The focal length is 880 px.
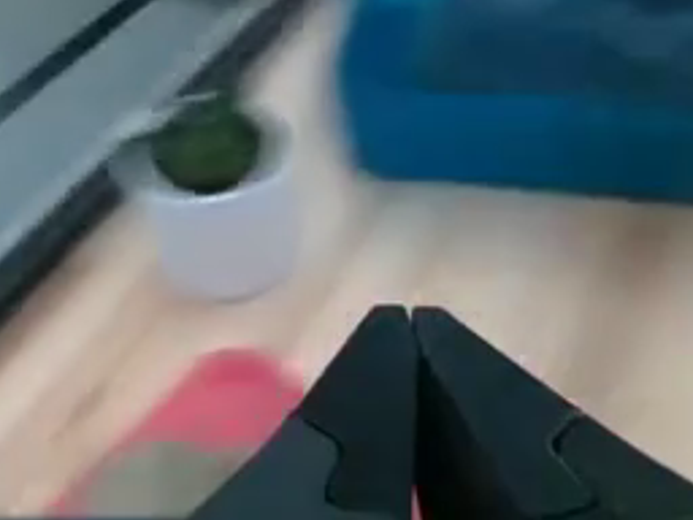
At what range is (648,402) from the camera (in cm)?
39.8

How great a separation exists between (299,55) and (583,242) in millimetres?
228

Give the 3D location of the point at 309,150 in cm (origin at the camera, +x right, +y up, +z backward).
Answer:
(-2.2, 6.5, -51.0)

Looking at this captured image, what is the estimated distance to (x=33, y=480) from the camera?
0.379 m

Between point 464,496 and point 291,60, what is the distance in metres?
0.513

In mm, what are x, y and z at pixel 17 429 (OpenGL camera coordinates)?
(-148, -76, -396)

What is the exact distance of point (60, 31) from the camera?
2.033 meters

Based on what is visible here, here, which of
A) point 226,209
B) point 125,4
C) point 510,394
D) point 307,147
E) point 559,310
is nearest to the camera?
point 510,394

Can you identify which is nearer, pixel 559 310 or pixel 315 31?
pixel 559 310

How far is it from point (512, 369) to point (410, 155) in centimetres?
39.3

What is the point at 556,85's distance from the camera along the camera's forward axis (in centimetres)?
46.2

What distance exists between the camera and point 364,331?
9.7cm

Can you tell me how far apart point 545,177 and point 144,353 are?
0.228m

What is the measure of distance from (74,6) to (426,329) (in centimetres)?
220.2

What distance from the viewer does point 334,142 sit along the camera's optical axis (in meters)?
0.513

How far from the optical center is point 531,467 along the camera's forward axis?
0.221 ft

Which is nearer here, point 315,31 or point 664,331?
point 664,331

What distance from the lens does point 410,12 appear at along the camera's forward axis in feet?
1.799

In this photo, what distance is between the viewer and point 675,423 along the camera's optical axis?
391 millimetres

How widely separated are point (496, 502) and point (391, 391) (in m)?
0.016

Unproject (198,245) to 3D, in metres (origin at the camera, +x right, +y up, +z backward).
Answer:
(-0.068, 0.007, -0.405)

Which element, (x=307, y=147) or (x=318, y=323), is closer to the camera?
(x=318, y=323)

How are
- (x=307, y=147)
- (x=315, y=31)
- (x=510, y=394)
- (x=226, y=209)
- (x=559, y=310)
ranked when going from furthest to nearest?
(x=315, y=31) > (x=307, y=147) > (x=559, y=310) > (x=226, y=209) > (x=510, y=394)
